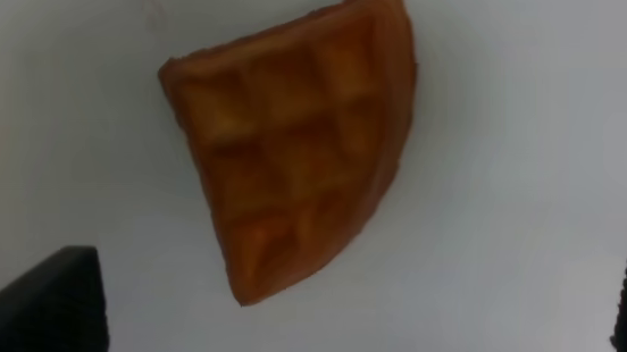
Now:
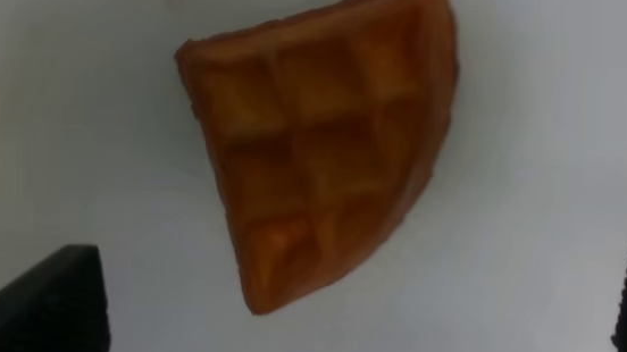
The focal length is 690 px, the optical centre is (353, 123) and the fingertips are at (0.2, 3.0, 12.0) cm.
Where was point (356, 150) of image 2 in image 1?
[325, 147]
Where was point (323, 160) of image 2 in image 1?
[297, 158]
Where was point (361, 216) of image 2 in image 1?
[334, 209]
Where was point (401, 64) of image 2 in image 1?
[361, 66]
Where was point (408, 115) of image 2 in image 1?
[370, 112]
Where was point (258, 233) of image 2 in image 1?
[242, 230]
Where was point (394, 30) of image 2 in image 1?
[355, 37]
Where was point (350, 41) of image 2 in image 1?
[314, 49]
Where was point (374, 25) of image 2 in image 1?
[335, 33]
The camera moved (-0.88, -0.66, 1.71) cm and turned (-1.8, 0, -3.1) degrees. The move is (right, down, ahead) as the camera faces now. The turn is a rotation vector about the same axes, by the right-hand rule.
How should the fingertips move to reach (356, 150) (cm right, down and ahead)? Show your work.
Match in image 1: (325, 147)
Lens distortion: small
Without the rotation = (325, 147) rotated by (1.8, 0, 3.1) degrees = (324, 124)
Parallax in x = 324 - 356 = -32 px
Pixels from centre = 324 - 353 = -29 px
Depth = (focal length * move right - pixels from centre * move ahead) / parallax = (690 * (-0.88) - (-29) * 1.71) / (-32) = (-607.2 - (-49.59)) / (-32) = -557.61 / (-32) = 17.4 cm
Right of the camera = (x - centre x) * depth / focal length = (356 - 353) * 17.4 / 690 = 0.1 cm
Down from the camera = (y - centre y) * depth / focal length = (150 - 123) * 17.4 / 690 = 0.7 cm
From the fingertips = (right, down, depth) - fingertips = (0.1, 0.7, 17.4) - (0.2, 3.0, 12.0) = (-0.1, -2.3, 5.4) cm
Between the fingers? no
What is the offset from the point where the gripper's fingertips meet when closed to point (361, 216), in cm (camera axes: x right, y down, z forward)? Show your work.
Match in image 1: (334, 209)
Lens distortion: small
Without the rotation = (334, 209) rotated by (1.8, 0, 3.1) degrees = (330, 186)
Parallax in x = 330 - 361 = -31 px
Pixels from centre = 330 - 353 = -23 px
Depth = (focal length * move right - pixels from centre * move ahead) / parallax = (690 * (-0.88) - (-23) * 1.71) / (-31) = (-607.2 - (-39.33)) / (-31) = -567.87 / (-31) = 18.3 cm
Right of the camera = (x - centre x) * depth / focal length = (361 - 353) * 18.3 / 690 = 0.2 cm
Down from the camera = (y - centre y) * depth / focal length = (216 - 123) * 18.3 / 690 = 2.5 cm
From the fingertips = (right, down, depth) - fingertips = (0.2, 2.5, 18.3) - (0.2, 3.0, 12.0) = (0.0, -0.5, 6.3) cm
Between the fingers? no
